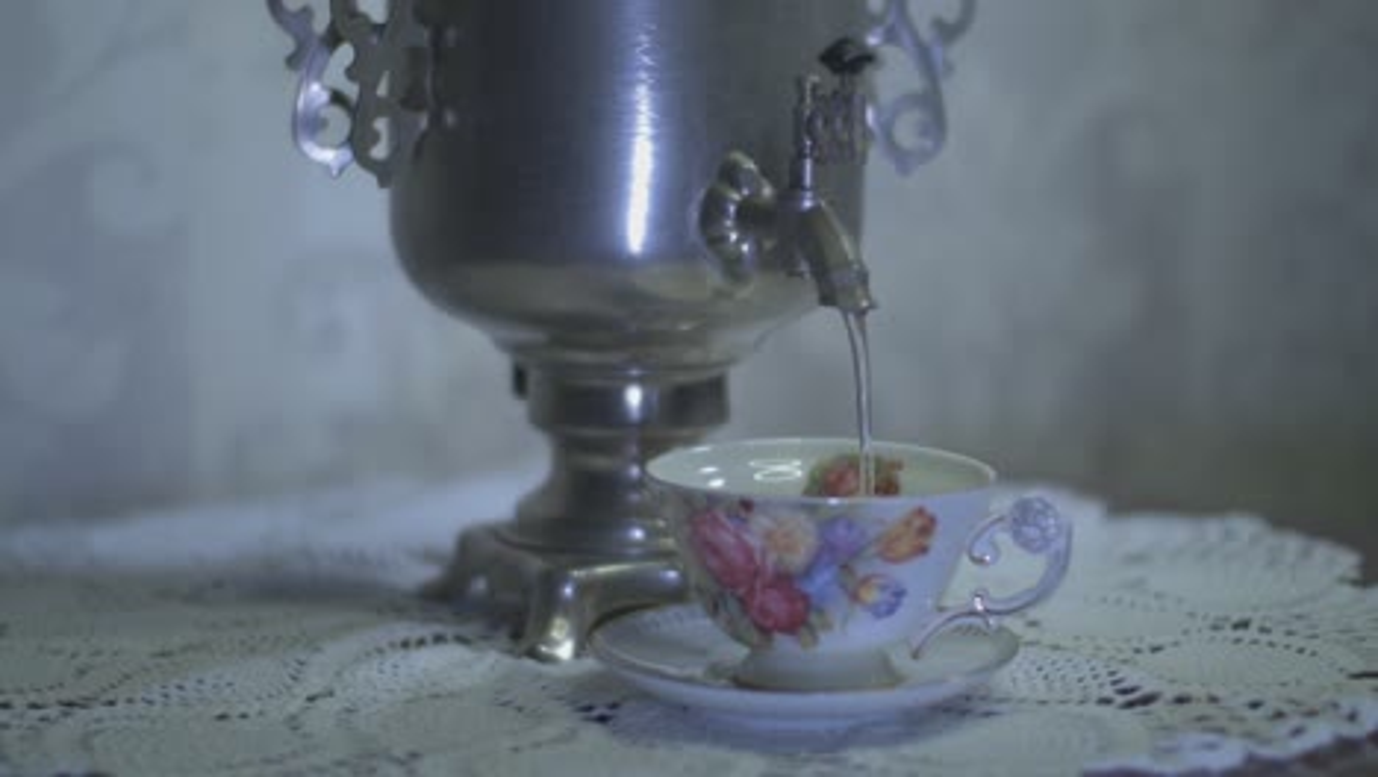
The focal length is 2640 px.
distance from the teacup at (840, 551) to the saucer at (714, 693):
5.8 cm
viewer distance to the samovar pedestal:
97.3 cm
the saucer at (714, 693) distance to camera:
80.2 cm
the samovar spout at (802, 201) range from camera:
89.2 cm
